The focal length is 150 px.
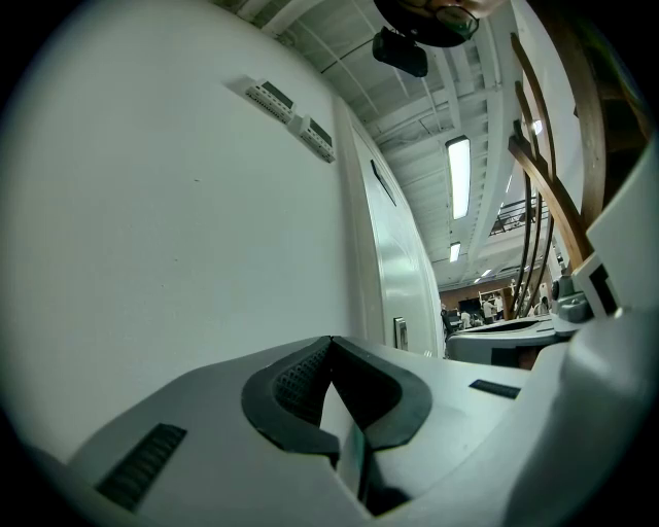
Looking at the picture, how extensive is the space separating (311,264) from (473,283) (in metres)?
6.703

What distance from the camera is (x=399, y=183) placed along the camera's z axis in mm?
1716

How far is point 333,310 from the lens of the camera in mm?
188

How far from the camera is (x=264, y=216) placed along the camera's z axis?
14.1 centimetres

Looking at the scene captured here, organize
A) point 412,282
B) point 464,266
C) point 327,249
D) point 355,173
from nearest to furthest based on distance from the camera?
point 327,249 < point 355,173 < point 412,282 < point 464,266

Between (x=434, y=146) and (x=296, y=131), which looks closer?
(x=296, y=131)

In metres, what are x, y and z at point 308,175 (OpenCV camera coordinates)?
(-0.033, -0.133, 0.217)

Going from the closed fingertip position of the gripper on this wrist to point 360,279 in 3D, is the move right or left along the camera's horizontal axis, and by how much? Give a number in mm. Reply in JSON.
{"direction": "right", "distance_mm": 44}

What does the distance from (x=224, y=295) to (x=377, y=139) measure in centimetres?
138.1

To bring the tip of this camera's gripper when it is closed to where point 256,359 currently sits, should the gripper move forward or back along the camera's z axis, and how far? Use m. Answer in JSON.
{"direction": "back", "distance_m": 0.038}

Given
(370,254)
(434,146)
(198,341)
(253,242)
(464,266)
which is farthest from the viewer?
(464,266)

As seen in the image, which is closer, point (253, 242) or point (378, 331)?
point (253, 242)

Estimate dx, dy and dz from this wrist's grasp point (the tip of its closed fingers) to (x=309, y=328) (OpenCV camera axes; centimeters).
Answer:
(-2.9, 1.5, 4.2)

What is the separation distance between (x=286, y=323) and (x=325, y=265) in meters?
0.091

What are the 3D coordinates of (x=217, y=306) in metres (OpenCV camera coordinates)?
(-0.078, 0.030, 0.092)

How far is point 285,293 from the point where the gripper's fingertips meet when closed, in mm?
63

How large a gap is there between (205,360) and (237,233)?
0.320ft

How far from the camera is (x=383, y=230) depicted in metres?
0.479

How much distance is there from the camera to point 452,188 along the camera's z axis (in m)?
1.305

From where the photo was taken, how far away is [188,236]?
0.281ft

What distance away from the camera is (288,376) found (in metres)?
0.066

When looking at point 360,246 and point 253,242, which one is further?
point 360,246

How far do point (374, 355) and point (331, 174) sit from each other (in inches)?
11.82

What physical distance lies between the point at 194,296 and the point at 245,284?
0.127 ft

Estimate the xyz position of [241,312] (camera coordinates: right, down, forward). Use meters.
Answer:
(-0.066, 0.037, 0.104)

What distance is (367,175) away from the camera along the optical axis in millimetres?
519

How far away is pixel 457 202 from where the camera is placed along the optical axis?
1.469 metres
